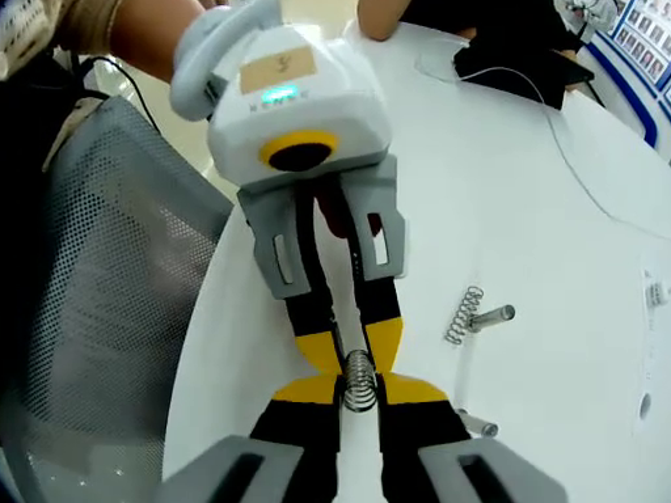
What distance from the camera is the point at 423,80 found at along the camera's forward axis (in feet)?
1.128

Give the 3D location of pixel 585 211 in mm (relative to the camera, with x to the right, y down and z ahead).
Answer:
(337, -52, 259)

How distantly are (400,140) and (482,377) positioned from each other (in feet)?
0.859

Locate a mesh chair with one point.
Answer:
(106, 312)

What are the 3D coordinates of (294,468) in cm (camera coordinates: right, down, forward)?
(-1.0, 4.8, 4.7)

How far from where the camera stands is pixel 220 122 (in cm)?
7.4

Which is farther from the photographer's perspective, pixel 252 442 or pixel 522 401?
pixel 522 401

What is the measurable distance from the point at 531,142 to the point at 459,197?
185 millimetres

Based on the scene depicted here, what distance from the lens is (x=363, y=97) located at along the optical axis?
0.247 feet

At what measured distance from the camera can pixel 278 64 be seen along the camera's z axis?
7.2 centimetres

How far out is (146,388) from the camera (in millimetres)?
206

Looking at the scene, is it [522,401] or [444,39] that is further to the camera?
[444,39]

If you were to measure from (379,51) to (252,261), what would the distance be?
0.401 meters

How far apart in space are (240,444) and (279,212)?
0.361 feet

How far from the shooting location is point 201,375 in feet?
0.666

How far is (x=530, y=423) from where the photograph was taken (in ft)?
0.573

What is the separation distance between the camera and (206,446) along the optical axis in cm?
17.7

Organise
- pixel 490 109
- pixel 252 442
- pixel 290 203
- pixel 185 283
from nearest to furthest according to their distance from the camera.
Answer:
1. pixel 252 442
2. pixel 290 203
3. pixel 185 283
4. pixel 490 109
